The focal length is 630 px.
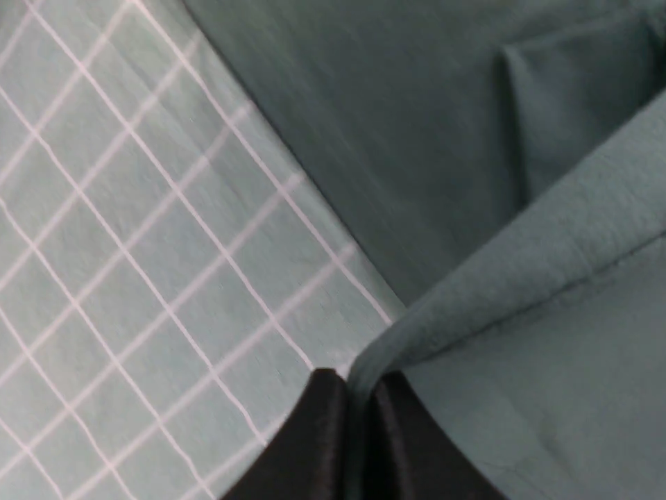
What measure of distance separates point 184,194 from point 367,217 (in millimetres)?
100

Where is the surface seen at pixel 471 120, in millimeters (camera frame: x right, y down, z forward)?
(59, -55, 266)

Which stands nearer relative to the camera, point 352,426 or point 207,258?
point 352,426

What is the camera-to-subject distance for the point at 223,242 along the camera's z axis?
31.9cm

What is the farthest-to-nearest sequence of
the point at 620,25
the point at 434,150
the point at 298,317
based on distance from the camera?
the point at 298,317 > the point at 434,150 > the point at 620,25

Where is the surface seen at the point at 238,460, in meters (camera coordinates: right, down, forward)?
(-0.050, 0.112, 0.334)

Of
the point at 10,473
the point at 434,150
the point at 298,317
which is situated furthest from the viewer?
the point at 10,473

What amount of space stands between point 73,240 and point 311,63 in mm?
172

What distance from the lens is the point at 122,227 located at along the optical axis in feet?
1.121

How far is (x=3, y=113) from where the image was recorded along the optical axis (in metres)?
0.361

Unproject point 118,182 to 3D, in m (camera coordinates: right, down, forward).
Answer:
(-0.115, -0.036, 0.339)

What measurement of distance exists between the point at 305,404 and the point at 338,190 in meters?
0.201

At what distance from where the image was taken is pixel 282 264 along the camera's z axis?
1.011 feet

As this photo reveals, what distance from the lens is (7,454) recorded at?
39.9cm

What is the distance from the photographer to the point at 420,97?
0.273 meters

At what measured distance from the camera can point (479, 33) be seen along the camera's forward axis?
0.847 ft

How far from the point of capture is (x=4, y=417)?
0.394 metres

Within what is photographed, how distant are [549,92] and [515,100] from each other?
0.013 metres

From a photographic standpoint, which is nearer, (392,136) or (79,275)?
(392,136)

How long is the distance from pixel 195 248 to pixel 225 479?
12.6 centimetres

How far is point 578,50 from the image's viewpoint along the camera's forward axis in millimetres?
247

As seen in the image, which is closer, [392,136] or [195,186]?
[392,136]

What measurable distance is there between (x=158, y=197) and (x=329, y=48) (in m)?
0.119
